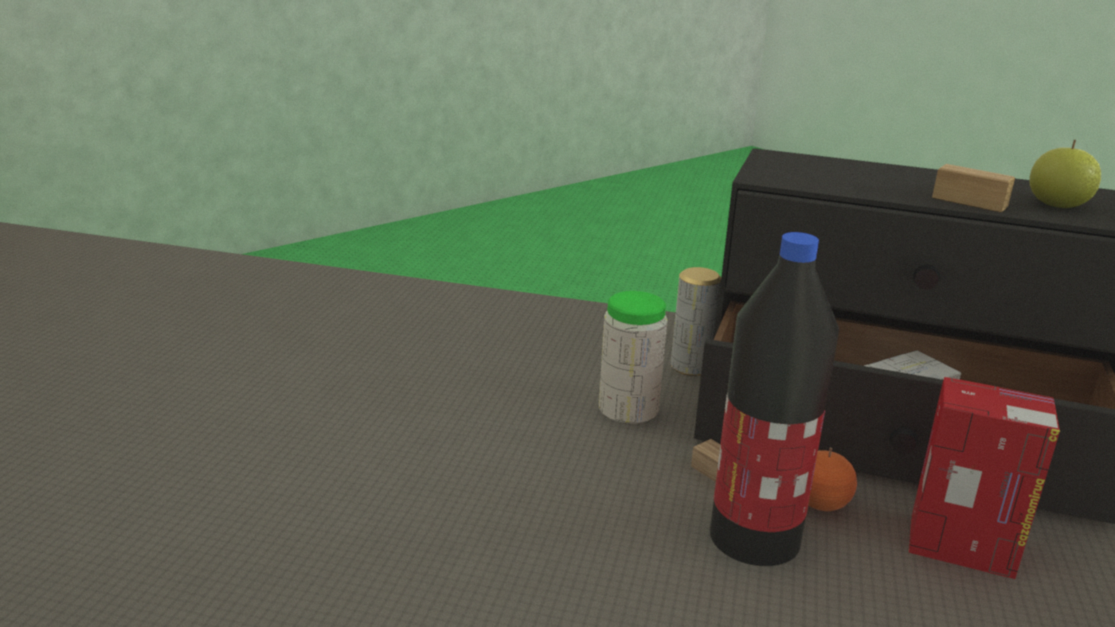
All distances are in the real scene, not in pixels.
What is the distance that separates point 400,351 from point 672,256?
2153 mm

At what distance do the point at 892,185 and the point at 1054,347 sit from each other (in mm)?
332

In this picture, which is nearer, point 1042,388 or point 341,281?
point 1042,388

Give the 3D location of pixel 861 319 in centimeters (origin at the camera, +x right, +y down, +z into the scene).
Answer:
(41.2, 0.8, 128.5)

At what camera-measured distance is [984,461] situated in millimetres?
853

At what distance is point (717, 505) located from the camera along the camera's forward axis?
2.957ft

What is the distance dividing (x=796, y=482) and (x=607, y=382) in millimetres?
301

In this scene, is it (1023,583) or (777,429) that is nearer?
(777,429)

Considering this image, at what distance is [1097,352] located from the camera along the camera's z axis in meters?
1.141

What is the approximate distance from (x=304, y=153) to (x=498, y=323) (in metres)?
2.085

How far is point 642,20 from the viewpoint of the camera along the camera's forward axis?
4008 mm

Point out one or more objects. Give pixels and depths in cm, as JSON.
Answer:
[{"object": "box", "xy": [983, 476], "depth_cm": 85.8}, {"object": "jar", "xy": [632, 356], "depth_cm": 107.0}]

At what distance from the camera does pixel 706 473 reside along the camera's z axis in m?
1.020

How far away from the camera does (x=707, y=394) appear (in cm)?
104.9

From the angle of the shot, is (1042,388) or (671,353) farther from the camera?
(671,353)

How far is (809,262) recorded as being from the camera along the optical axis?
79.5 centimetres

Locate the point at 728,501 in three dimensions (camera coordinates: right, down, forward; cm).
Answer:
(15.9, 17.5, 88.3)

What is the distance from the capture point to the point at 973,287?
104.4 centimetres
